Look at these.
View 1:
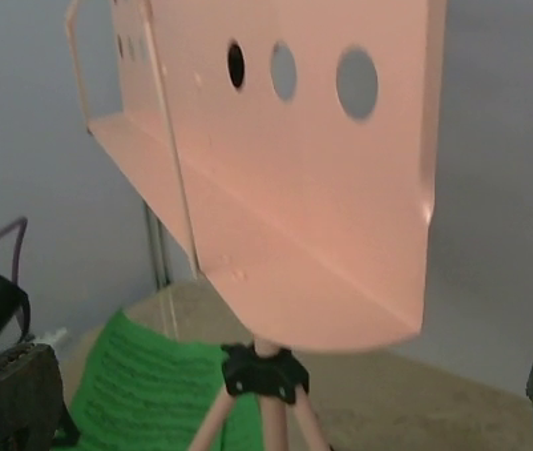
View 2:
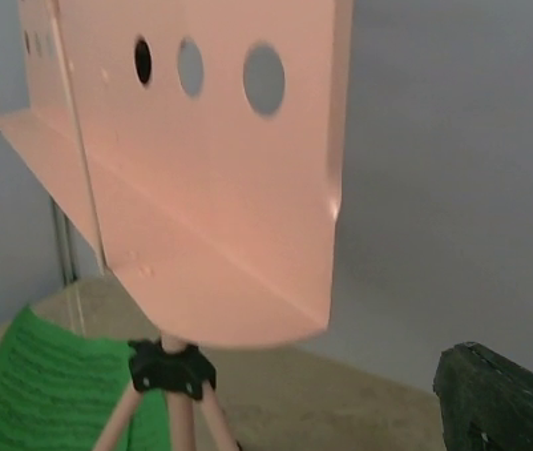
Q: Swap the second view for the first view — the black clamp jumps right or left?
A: right
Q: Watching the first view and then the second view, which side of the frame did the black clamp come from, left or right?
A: right
